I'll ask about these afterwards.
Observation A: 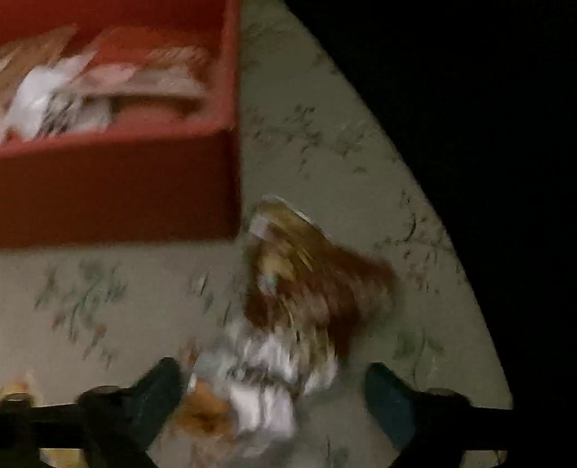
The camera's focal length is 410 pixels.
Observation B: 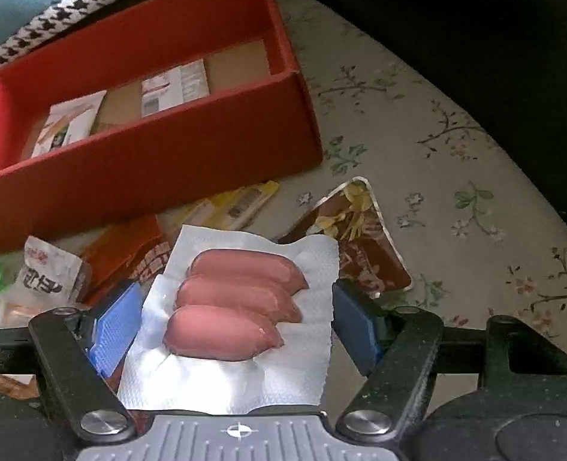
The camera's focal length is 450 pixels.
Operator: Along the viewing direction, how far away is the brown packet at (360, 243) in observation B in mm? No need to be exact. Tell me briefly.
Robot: The depth is 220 millimeters.
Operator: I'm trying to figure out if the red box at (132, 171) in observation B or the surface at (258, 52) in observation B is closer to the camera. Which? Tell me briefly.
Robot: The red box at (132, 171) in observation B.
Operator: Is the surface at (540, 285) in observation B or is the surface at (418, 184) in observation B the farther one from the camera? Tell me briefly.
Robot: My answer is the surface at (418, 184) in observation B.
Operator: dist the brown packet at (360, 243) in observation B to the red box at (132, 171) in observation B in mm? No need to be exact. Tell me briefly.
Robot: Roughly 133 millimeters.
